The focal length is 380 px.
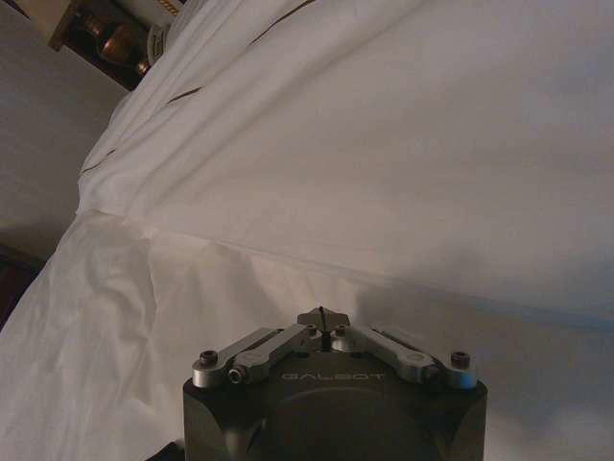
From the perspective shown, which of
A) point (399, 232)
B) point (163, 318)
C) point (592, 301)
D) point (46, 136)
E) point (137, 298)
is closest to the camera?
point (592, 301)

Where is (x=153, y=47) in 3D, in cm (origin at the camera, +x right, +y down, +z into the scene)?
(-71.2, -89.1, 178.5)

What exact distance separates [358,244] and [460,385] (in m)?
0.082

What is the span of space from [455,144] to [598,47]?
53 mm

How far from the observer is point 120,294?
56.6 cm

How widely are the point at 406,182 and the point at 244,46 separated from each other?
0.260 metres

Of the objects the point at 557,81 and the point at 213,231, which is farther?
the point at 213,231

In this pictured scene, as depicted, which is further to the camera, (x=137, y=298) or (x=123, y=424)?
(x=137, y=298)

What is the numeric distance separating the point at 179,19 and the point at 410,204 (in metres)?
1.546

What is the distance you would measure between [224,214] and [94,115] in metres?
3.291

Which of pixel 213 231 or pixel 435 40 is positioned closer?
pixel 435 40

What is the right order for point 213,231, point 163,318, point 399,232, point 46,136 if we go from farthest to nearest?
point 46,136
point 163,318
point 213,231
point 399,232

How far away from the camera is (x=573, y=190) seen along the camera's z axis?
124mm

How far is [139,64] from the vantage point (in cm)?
201.6

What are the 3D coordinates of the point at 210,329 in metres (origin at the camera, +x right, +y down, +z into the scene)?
(-0.081, 0.084, 0.328)

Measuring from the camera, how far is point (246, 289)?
13.02 inches

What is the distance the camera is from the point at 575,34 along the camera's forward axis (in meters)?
0.129

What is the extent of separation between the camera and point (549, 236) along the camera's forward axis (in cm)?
12.6

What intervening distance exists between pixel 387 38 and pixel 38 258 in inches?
131.07

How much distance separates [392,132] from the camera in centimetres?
17.7

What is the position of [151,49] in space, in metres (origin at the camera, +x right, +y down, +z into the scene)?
(-0.731, -0.890, 1.800)

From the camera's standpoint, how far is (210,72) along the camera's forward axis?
39.9 centimetres

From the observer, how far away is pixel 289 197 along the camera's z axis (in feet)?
0.744
